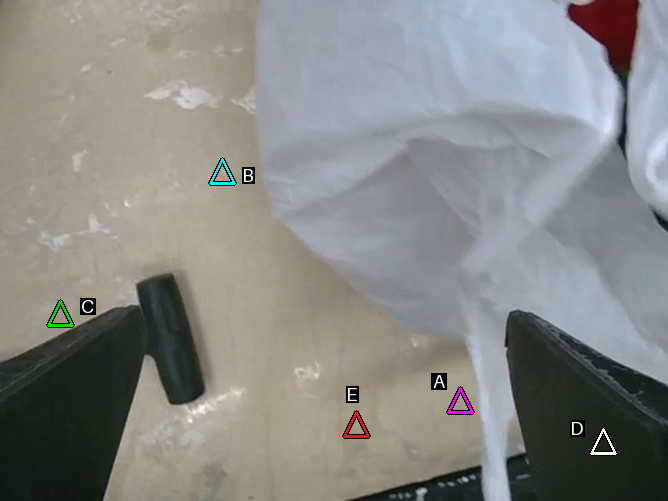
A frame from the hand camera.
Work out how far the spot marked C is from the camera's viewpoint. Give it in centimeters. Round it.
36 centimeters
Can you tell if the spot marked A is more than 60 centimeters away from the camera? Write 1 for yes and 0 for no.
0
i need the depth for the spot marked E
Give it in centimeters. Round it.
37 centimeters
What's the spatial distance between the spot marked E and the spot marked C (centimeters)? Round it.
19 centimeters
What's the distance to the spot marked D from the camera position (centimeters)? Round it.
9 centimeters
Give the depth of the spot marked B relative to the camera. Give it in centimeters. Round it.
35 centimeters
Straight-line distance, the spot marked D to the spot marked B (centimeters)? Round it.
29 centimeters
